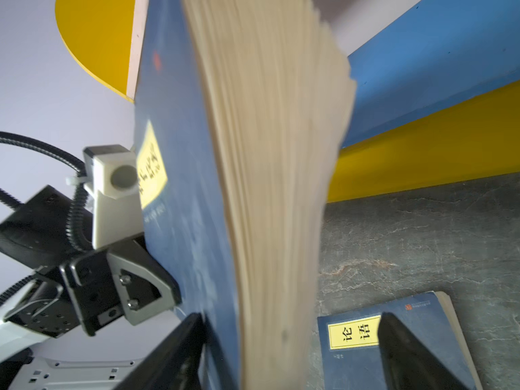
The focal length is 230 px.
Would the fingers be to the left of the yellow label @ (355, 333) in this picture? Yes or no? Yes.
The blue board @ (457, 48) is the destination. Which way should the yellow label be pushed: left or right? right
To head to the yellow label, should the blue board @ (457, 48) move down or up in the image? down
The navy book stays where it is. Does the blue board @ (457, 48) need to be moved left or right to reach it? left
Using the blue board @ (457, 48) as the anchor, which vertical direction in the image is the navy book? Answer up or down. down
